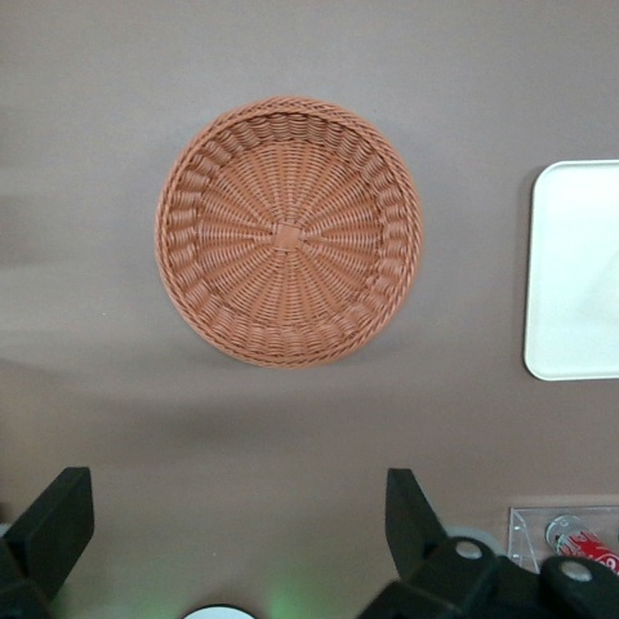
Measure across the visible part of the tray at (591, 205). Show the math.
True size ≈ 26.8 cm
Edge pixels: (607, 160), (607, 378)
Apparent size = 378 - 160 = 218 px
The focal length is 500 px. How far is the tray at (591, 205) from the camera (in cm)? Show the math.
Depth = focal length × true size / apparent size = 500 × 26.8 / 218 = 61.5 cm
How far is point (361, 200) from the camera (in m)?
0.58
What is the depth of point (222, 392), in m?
0.64
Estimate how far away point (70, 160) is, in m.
0.58
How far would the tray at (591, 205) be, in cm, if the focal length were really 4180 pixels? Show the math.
Depth = focal length × true size / apparent size = 4180 × 26.8 / 218 = 513.9 cm
